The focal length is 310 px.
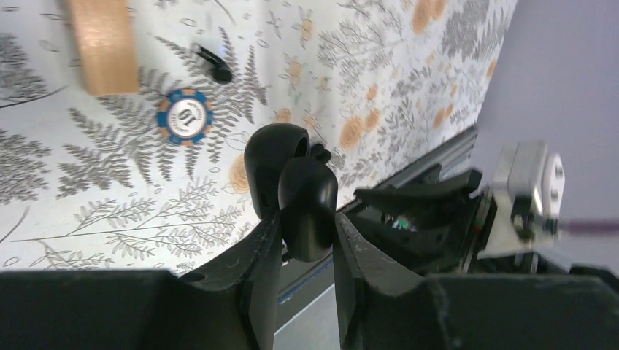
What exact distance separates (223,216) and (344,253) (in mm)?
209

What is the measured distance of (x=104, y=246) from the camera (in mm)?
214

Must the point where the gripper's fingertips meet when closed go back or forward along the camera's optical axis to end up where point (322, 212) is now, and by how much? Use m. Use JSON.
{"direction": "back", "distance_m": 0.028}

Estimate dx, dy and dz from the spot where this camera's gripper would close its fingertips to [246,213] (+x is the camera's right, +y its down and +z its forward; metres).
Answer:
(-0.060, 0.015, 0.154)

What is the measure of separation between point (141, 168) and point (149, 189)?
1.9 cm

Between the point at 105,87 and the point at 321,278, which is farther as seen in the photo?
the point at 321,278

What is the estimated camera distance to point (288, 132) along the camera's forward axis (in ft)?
0.417

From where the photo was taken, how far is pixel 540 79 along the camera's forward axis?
2.114ft

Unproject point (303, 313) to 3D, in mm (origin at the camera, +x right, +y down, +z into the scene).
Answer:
(-12, 207, 479)

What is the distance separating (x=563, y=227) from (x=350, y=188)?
26.8 cm

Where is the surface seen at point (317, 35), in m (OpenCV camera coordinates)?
(0.006, -0.126, 0.275)

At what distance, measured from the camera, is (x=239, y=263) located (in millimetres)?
84

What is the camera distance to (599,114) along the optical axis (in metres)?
0.602

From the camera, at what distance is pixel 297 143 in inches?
4.95

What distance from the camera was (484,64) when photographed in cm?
61.1

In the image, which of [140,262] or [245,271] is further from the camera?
[140,262]

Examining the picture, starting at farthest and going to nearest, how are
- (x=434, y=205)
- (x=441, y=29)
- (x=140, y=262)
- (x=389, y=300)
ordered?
1. (x=441, y=29)
2. (x=434, y=205)
3. (x=140, y=262)
4. (x=389, y=300)

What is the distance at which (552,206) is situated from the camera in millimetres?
186

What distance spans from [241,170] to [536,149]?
21.7cm

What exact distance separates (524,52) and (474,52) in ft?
0.594

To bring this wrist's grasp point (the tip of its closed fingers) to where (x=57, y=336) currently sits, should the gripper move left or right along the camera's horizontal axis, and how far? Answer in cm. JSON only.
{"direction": "left", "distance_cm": 2.2}

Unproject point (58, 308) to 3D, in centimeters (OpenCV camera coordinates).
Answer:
(-2.5, 1.3, 3.1)

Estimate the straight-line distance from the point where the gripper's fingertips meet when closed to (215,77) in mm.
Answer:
126

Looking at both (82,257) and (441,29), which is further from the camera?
(441,29)

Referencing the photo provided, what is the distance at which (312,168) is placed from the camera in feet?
0.380

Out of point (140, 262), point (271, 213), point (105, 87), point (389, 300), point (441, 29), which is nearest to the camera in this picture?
point (389, 300)
